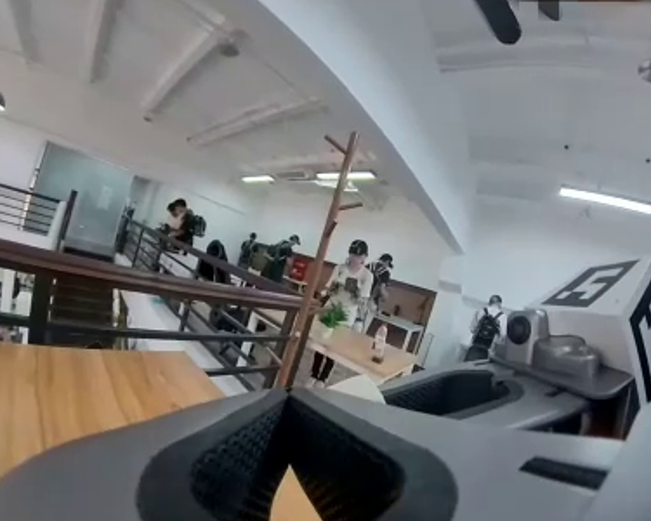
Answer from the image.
the depth at pixel [113, 391]?
Answer:
0.45 m.
the depth at pixel [157, 84]?
Answer:
3.44 m.
the depth at pixel [358, 82]?
Answer:
1.22 m.
the depth at pixel [125, 256]?
Answer:
4.43 m.
the depth at pixel [117, 183]?
Answer:
4.55 m.
